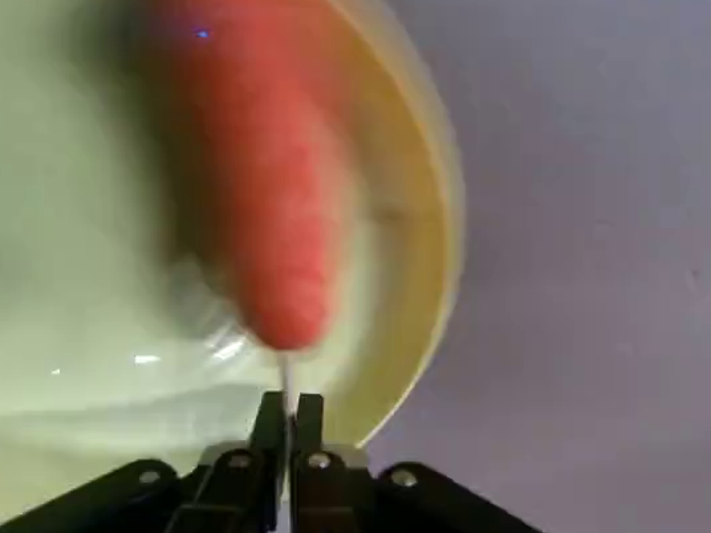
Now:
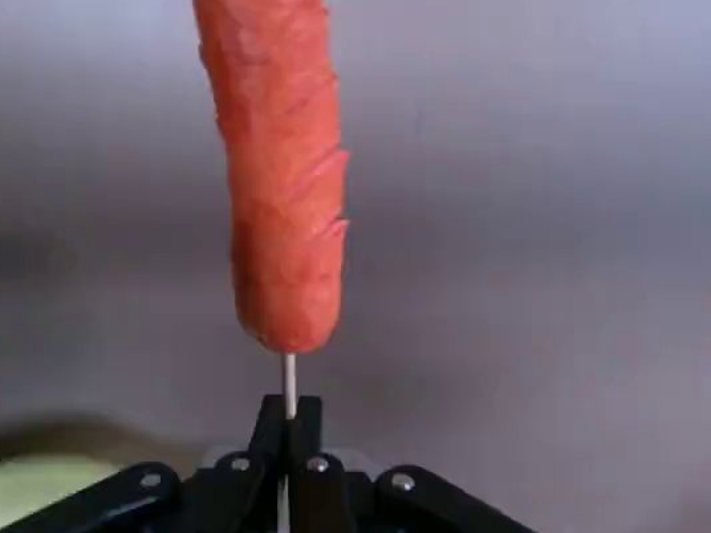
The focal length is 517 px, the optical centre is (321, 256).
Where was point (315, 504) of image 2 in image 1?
on the gripper
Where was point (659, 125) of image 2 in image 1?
out of view
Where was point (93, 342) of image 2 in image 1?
out of view
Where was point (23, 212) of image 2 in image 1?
out of view
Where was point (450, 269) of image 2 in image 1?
out of view
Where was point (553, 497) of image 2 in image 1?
out of view
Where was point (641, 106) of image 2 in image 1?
out of view
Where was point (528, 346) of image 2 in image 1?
out of view
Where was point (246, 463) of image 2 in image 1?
on the gripper
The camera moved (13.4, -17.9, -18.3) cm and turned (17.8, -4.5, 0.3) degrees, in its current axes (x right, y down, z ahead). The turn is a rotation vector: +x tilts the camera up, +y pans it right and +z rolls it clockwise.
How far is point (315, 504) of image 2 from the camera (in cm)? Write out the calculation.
Match in image 1: it moves with the camera, so can't triangulate
Estimated depth ≈ 9.2 cm
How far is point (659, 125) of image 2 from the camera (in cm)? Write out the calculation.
Match in image 1: out of view, so can't triangulate
Estimated depth ≈ 31.7 cm
